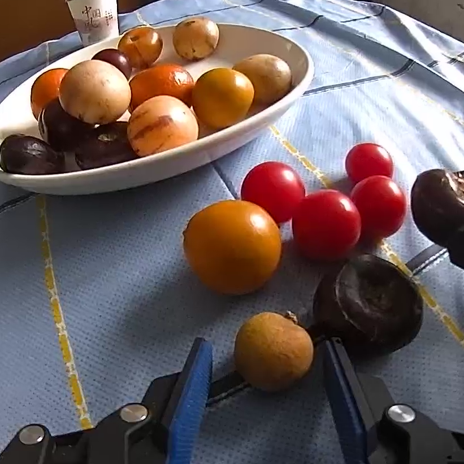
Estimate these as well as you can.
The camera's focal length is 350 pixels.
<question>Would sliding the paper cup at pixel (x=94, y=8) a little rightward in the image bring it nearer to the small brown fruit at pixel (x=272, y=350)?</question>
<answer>yes</answer>
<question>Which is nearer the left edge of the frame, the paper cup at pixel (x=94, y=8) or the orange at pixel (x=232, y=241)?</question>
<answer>the paper cup</answer>
